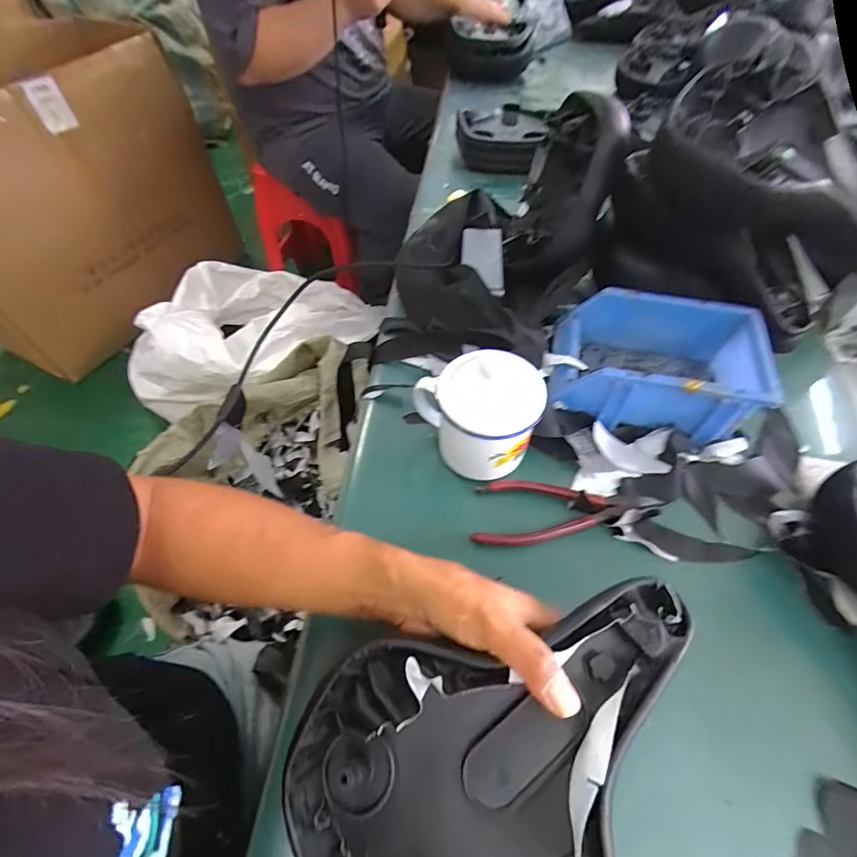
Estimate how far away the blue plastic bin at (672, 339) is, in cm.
42.9
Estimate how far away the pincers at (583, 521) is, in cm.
37.4
